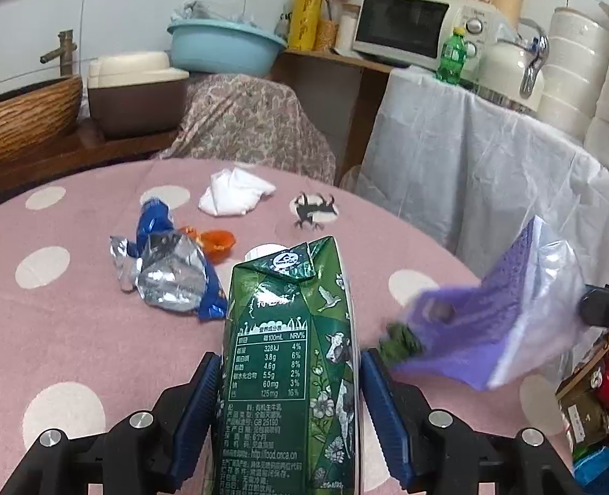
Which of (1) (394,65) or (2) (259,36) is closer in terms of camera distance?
(2) (259,36)

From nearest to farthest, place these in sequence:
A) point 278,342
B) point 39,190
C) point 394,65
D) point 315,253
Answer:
point 278,342, point 315,253, point 39,190, point 394,65

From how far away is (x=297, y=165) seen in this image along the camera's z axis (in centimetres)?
95.2

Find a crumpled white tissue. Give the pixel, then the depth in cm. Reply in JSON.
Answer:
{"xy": [235, 190], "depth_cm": 39.9}

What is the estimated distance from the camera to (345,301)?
106mm

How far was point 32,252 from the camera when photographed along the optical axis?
0.275 metres

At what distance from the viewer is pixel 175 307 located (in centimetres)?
24.4

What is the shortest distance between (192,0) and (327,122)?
711 millimetres

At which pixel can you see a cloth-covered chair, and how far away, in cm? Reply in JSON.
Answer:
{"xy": [254, 124], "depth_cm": 78.7}

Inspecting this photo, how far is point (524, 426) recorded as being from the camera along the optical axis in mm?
208

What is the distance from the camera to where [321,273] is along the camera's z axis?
0.113m

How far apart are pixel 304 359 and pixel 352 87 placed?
3.897 ft

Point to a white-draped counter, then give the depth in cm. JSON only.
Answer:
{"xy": [477, 156], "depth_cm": 63.0}

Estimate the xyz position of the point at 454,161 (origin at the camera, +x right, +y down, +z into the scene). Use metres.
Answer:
(0.348, -0.204, 0.686)

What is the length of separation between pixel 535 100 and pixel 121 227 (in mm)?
830

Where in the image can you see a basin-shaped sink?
[20,118]

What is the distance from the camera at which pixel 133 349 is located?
0.710 feet

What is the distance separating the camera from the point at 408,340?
217 millimetres

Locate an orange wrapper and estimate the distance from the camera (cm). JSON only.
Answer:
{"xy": [217, 241], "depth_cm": 31.5}

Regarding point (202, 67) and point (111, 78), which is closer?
point (111, 78)

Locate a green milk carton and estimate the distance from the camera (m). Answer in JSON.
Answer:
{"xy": [286, 396], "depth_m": 0.087}

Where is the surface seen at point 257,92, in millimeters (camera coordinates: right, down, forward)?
(-114, -393, 752)

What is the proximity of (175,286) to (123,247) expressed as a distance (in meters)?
0.063
